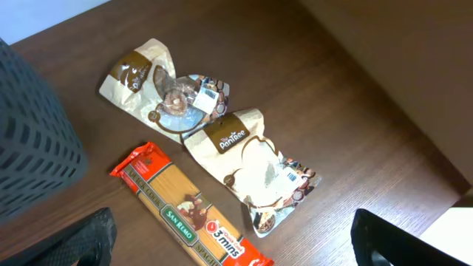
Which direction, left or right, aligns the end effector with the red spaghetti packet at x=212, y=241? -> Left.
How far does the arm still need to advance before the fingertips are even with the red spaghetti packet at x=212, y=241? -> Roughly 21.4 centimetres.
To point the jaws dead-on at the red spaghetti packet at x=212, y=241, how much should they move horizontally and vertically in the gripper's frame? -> 3.8 centimetres left, 25.7 centimetres down.
